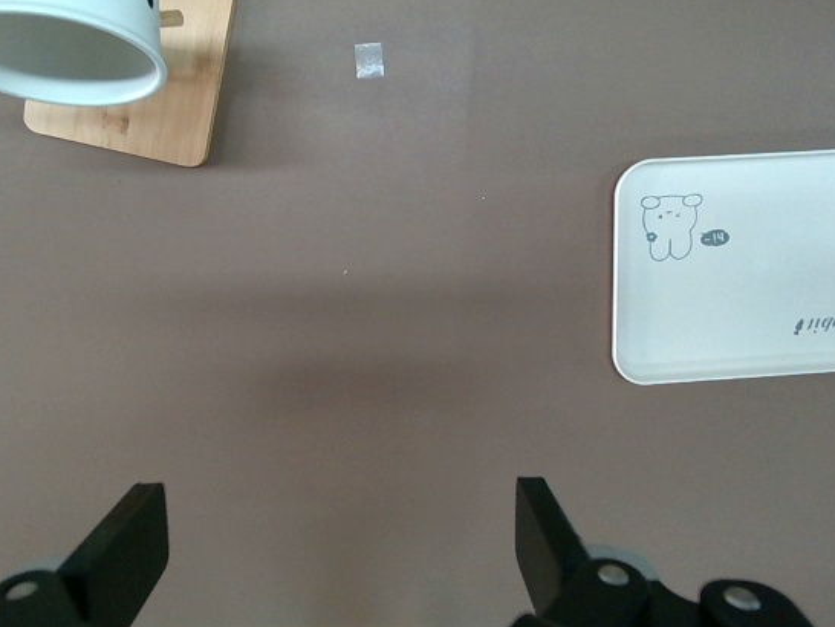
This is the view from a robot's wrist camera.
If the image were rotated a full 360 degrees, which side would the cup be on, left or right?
Left

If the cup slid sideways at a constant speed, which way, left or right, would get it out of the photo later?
Right

